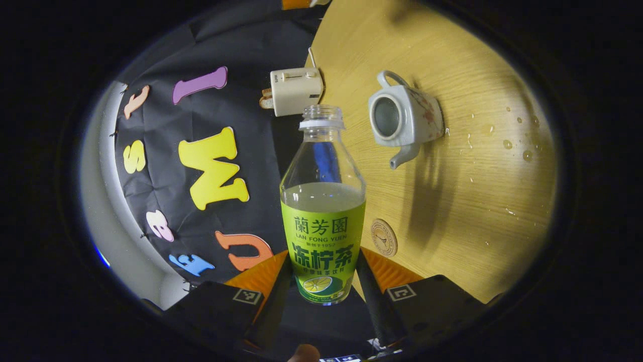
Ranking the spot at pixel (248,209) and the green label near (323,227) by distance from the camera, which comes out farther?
the spot at pixel (248,209)
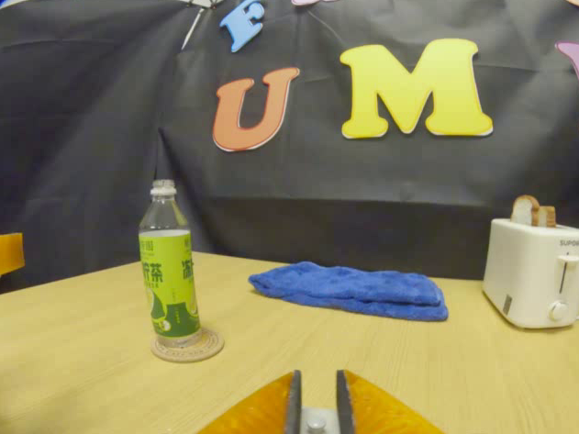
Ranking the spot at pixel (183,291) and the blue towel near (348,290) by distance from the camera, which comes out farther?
the blue towel near (348,290)
